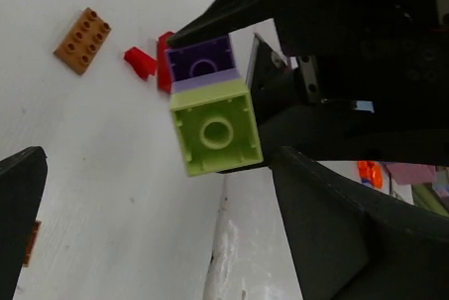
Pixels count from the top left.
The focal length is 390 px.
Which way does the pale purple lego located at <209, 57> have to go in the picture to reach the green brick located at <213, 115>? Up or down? Down.
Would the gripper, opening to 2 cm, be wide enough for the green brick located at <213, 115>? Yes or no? No.
